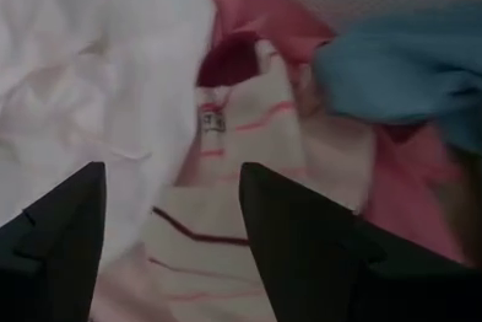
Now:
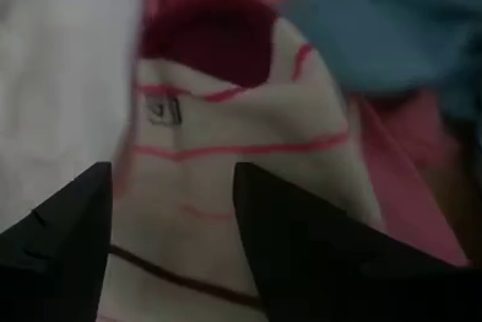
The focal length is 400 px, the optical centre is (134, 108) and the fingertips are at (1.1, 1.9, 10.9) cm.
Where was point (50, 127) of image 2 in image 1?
[135, 134]
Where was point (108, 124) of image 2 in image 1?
[178, 134]
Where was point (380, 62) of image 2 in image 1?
[387, 98]
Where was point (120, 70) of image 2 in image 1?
[190, 94]
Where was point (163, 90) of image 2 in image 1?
[211, 107]
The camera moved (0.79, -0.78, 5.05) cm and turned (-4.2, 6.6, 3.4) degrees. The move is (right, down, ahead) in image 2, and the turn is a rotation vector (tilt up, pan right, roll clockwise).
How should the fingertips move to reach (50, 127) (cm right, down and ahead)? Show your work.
Same point in image 1: (135, 134)
Lens distortion: small
With the camera's turn undone = (135, 134) rotated by (4.2, -6.6, -3.4) degrees = (89, 106)
Shift in x = 89 - 50 = 39 px
Pixels from centre = 89 - 134 = -45 px
Depth = (focal length * move right - pixels from centre * move ahead) / shift = (400 * 0.79 - (-45) * 5.05) / 39 = (316 - (-227.25)) / 39 = 543.25 / 39 = 13.9 cm
Right of the camera = (x - centre x) * depth / focal length = (50 - 134) * 13.9 / 400 = -2.9 cm
Down from the camera = (y - centre y) * depth / focal length = (127 - 108) * 13.9 / 400 = 0.7 cm
From the fingertips = (right, down, depth) - fingertips = (-2.9, 0.7, 13.9) - (1.1, 1.9, 10.9) = (-4.0, -1.2, 3.0) cm
Would closing now pinch that exact spot? no
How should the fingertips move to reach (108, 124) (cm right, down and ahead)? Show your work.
Same point in image 1: (178, 134)
Lens distortion: small
With the camera's turn undone = (178, 134) rotated by (4.2, -6.6, -3.4) degrees = (132, 103)
Shift in x = 132 - 108 = 24 px
Pixels from centre = 132 - 134 = -2 px
Depth = (focal length * move right - pixels from centre * move ahead) / shift = (400 * 0.79 - (-2) * 5.05) / 24 = (316 - (-10.1)) / 24 = 326.1 / 24 = 13.6 cm
Right of the camera = (x - centre x) * depth / focal length = (108 - 134) * 13.6 / 400 = -0.9 cm
Down from the camera = (y - centre y) * depth / focal length = (124 - 108) * 13.6 / 400 = 0.5 cm
From the fingertips = (right, down, depth) - fingertips = (-0.9, 0.5, 13.6) - (1.1, 1.9, 10.9) = (-2.0, -1.4, 2.7) cm
Would closing now pinch that exact spot? no
